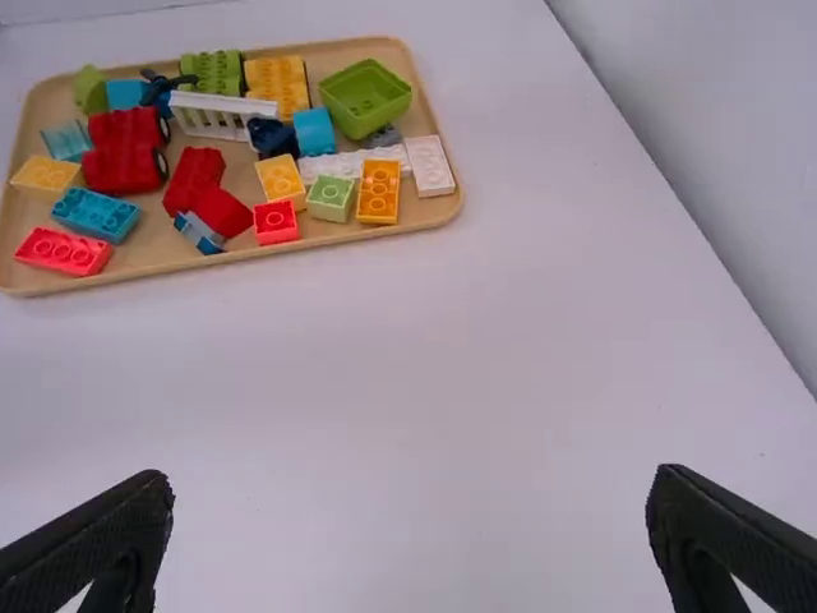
Prompt: If I put my fingers on the left side of the wheel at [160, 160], from the camera's view, are they between the wheel and the orange-yellow block at [378, 194]?
Response: No

Prompt: Which direction should a lid resting on the orange-yellow block at [378, 194] be shifted in the image to cover the wheel instead, left or right?
Response: Left

Prompt: Suppose someone nudged the yellow block at [278, 178] closer to the gripper. In the camera's view, would it shift right or left?
Response: Right

Prompt: If you faced the camera, which of your ears, right or left, would be nearer to the yellow block at [278, 178]?
Response: Right

